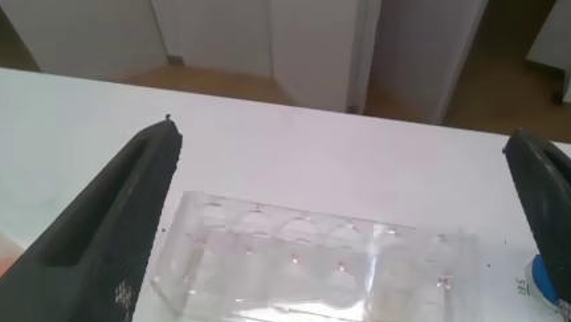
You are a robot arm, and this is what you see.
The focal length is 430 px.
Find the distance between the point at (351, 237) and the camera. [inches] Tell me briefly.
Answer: Roughly 13.1 in from the viewpoint.
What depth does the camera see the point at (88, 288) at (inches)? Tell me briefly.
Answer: Depth: 3.0 in.
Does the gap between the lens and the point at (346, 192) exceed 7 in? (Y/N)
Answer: Y
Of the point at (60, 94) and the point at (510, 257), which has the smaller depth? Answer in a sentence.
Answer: I'd say the point at (510, 257).
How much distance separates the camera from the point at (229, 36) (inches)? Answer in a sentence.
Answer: It's about 57.5 in away.
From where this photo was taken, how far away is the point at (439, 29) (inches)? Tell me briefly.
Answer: 44.7 in from the camera.
